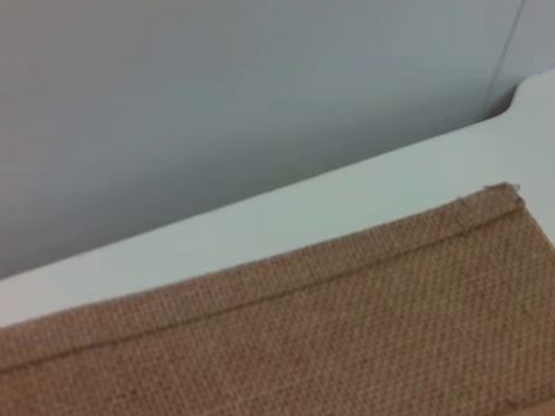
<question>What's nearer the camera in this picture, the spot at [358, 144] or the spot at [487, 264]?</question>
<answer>the spot at [487, 264]</answer>
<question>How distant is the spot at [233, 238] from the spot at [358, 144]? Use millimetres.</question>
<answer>117 mm</answer>
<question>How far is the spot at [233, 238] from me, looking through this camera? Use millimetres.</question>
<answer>317 mm</answer>
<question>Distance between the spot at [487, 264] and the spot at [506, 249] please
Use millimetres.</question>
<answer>11 mm</answer>
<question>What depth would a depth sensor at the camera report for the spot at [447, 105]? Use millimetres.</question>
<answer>429 mm</answer>
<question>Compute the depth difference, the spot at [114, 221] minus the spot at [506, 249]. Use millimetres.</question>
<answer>51 mm</answer>
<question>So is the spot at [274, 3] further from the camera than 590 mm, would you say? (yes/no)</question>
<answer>no</answer>
